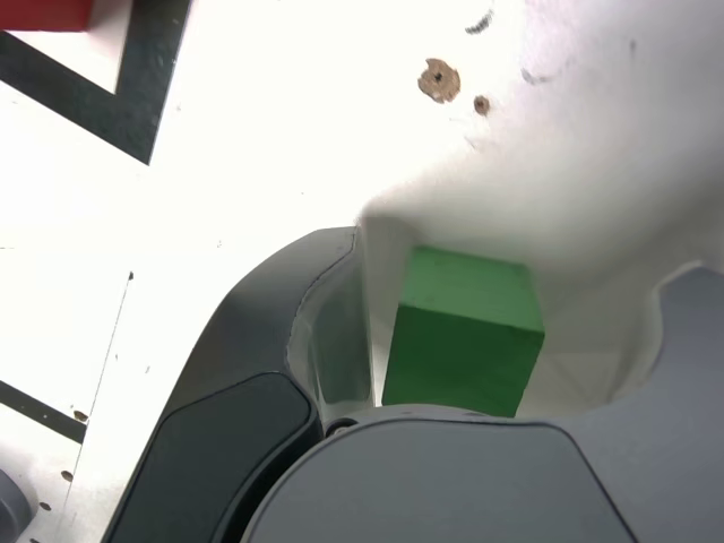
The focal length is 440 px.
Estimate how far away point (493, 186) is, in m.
0.140
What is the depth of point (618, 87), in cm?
12.0
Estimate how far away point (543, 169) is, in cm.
13.4
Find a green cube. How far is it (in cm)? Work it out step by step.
Position in the image: (464, 330)
Opposite edges: (395, 323), (538, 350)
Apparent span = √((538 − 395)² + (350 − 323)²) = 146 px
Real span ≈ 3.9 cm
Distance = focal length × real span / apparent span = 440 × 3.9 / 146 = 11.8 cm
